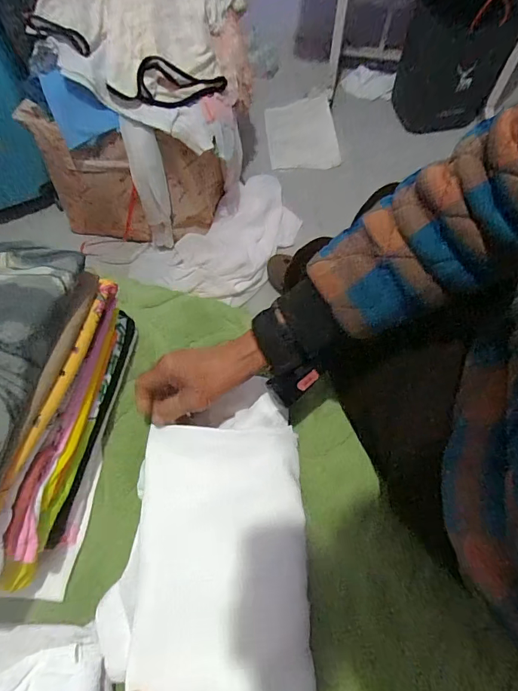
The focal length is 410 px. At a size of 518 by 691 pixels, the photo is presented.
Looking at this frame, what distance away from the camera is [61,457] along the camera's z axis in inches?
14.16

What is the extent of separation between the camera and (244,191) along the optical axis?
1.121m

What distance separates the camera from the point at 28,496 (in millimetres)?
322

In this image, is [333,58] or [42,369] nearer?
[42,369]

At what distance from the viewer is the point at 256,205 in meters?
1.134

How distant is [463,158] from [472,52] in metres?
1.130

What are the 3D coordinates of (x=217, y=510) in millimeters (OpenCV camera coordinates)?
(-40, 159, 381)

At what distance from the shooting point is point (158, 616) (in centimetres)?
34.3

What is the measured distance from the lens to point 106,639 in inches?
13.28

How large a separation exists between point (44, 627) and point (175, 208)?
0.867 metres

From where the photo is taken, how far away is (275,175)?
1.179 m

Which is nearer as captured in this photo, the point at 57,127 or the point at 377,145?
the point at 57,127

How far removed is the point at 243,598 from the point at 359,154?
4.265ft

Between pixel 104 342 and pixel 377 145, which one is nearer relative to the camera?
pixel 104 342

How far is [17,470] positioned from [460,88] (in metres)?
1.421

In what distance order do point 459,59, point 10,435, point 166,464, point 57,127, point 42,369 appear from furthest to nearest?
1. point 459,59
2. point 57,127
3. point 166,464
4. point 42,369
5. point 10,435

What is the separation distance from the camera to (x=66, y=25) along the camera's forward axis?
710 millimetres

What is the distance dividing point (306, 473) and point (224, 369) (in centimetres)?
16.1

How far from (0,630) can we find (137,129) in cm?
81.5

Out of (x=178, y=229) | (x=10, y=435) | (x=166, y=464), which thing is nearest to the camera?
(x=10, y=435)

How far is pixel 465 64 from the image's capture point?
3.781ft

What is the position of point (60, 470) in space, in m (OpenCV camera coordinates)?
(-0.184, 0.115, 0.358)

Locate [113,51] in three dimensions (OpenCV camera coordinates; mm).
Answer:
(-272, -542, 756)
